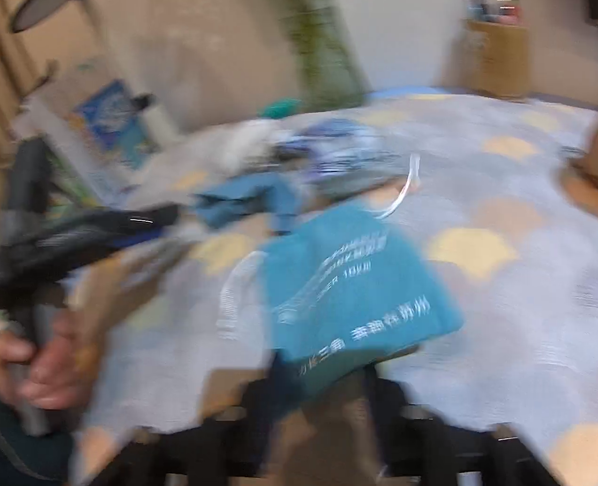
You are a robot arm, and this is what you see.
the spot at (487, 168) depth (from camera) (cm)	21.9
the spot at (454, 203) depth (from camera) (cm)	20.4
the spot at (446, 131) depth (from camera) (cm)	25.6
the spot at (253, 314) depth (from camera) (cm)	18.9
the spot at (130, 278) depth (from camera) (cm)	24.2
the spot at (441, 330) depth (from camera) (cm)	9.9
